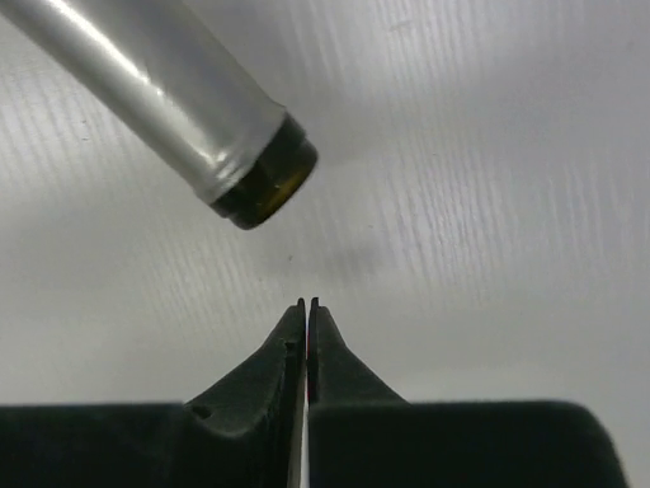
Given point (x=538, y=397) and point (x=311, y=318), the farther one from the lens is point (x=538, y=397).
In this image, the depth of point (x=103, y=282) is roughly 17.1 centimeters.
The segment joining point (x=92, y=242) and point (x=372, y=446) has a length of 15.7 centimeters.
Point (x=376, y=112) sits 15.3 centimeters from the camera.
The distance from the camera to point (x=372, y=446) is 3.2 centimeters.
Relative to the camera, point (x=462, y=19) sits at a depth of 14.4 centimeters.
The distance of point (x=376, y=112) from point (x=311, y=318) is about 6.6 centimeters.
